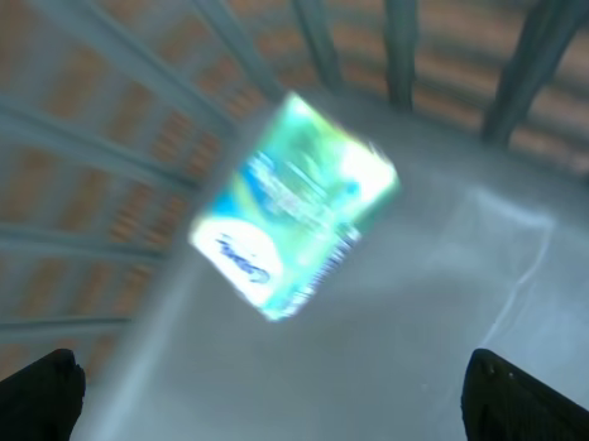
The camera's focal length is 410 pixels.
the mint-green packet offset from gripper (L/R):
right: 11 millimeters
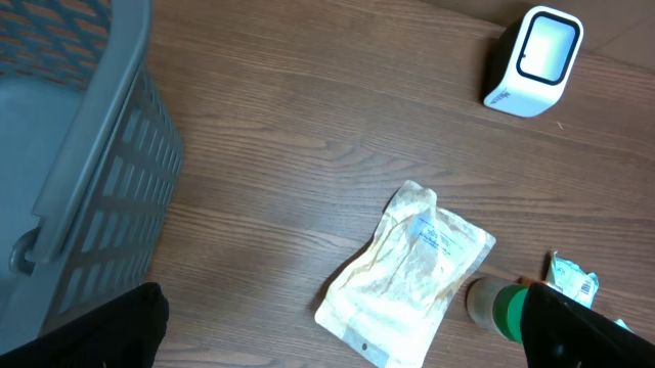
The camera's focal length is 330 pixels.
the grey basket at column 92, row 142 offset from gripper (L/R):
left: 112 millimeters
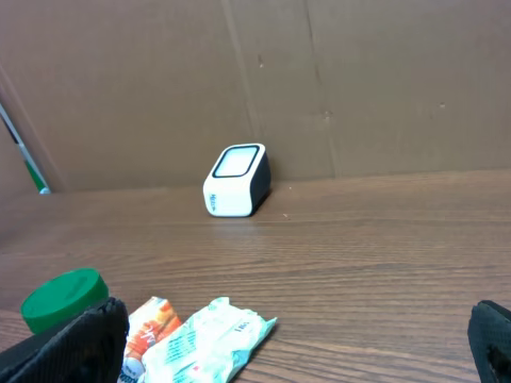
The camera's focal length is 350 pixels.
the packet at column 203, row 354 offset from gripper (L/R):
left: 89 millimeters
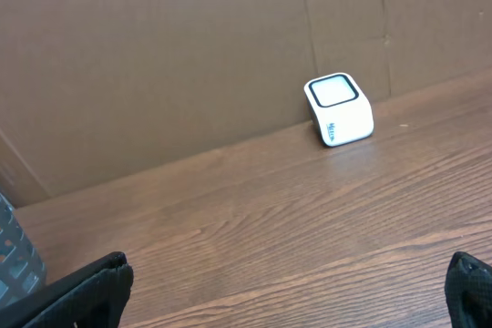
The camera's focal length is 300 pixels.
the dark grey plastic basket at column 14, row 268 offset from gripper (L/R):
left: 268 millimeters
